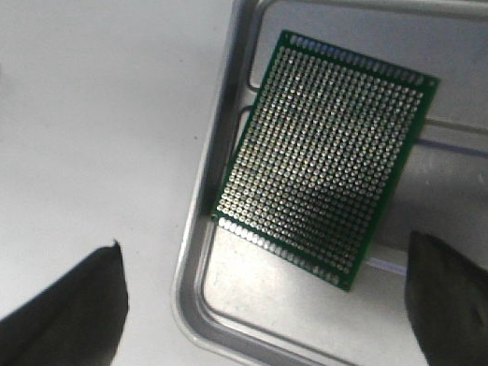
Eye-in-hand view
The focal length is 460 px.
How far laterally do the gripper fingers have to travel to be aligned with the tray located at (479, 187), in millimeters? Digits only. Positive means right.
67

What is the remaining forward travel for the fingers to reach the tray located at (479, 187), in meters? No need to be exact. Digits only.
0.03

